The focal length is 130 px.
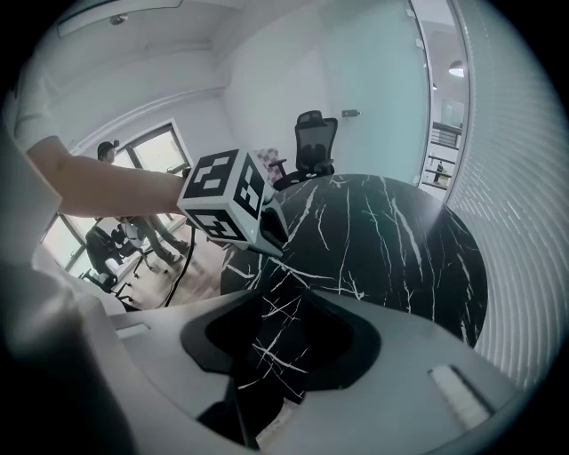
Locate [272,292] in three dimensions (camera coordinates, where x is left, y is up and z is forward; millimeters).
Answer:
(25, -152, 278)

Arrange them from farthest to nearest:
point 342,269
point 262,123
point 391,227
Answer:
point 262,123 → point 391,227 → point 342,269

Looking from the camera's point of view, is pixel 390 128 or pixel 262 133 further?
pixel 262 133

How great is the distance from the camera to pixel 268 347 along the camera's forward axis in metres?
0.194

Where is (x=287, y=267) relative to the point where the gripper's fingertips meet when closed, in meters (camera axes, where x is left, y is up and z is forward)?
(-0.017, -0.053, 0.212)

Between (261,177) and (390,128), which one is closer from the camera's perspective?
(261,177)

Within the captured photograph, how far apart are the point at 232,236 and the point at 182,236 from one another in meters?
2.522

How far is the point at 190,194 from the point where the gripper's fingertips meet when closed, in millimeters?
113

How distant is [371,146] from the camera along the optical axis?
125.6cm

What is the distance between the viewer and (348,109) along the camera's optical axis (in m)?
1.135

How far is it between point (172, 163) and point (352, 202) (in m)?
3.253

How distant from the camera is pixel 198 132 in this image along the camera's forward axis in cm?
207.1

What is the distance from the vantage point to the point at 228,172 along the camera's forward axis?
10.5 centimetres

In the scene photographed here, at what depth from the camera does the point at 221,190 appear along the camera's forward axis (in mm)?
100

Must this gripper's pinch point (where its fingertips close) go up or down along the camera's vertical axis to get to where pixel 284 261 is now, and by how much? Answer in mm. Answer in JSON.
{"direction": "down", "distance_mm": 42}

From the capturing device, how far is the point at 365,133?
1203 millimetres

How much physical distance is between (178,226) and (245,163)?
10.047 feet

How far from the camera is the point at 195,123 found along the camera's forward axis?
1948 mm

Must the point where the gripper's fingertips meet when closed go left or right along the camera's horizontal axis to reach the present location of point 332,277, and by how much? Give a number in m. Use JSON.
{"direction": "right", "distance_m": 0.113}

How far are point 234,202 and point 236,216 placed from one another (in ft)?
0.041

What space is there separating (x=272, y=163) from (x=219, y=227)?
1517 mm

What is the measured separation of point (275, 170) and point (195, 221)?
64.01 inches

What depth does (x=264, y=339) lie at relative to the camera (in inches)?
8.12

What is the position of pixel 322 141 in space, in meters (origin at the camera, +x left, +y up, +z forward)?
(-0.420, 0.900, 1.287)

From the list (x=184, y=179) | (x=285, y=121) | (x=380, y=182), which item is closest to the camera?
(x=184, y=179)

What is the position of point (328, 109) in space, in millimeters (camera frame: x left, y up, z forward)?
(-538, 1377, 1265)
